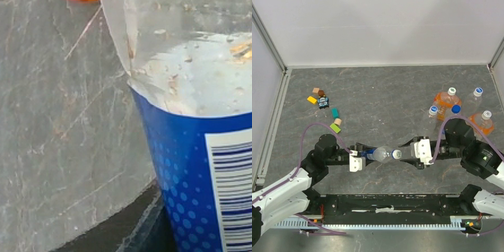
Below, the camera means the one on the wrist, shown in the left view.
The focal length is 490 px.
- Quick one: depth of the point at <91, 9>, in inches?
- around 20.0in
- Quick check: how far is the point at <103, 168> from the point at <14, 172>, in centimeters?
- around 11.7cm
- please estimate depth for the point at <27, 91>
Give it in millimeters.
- around 528mm
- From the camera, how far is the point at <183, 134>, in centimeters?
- around 9.1cm
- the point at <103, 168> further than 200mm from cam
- yes
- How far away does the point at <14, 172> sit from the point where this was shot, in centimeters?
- around 48.9cm
